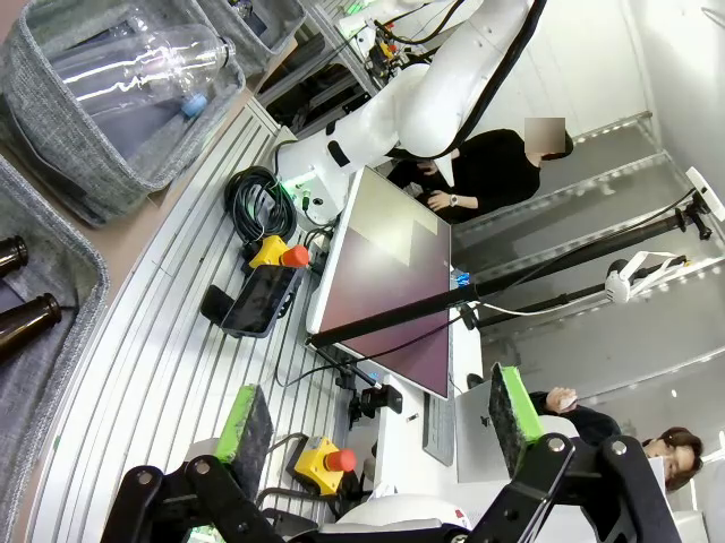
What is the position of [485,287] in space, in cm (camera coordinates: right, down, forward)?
(15.6, 1.3, 51.0)

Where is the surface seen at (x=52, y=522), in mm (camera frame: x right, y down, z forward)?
(-342, 269, 296)

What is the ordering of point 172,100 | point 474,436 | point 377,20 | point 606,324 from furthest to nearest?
point 606,324 > point 377,20 > point 474,436 > point 172,100

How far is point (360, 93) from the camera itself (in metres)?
2.049

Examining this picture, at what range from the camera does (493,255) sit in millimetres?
3355

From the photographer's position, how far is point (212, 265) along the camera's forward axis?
650 millimetres

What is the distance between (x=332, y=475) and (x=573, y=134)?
364.6cm

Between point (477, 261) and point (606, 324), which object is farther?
point (477, 261)

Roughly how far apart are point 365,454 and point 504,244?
2.905 m

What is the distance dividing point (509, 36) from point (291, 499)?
81.9cm

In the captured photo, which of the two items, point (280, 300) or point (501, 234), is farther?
point (501, 234)

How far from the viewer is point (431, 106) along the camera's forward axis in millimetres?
650

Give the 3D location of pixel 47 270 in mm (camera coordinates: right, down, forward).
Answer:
(-258, -5, 265)

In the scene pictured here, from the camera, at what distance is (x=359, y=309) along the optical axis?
853 millimetres

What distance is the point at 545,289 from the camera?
281.4 centimetres

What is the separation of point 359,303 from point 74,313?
0.623 metres

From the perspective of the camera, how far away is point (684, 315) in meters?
2.021

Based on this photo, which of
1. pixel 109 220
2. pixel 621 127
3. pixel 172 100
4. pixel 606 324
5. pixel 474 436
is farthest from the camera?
pixel 621 127

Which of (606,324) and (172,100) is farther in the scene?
(606,324)

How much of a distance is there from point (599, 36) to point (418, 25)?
1.631 metres

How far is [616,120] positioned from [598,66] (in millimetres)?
581

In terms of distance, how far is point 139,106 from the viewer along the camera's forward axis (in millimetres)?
413

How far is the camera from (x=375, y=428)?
795 mm
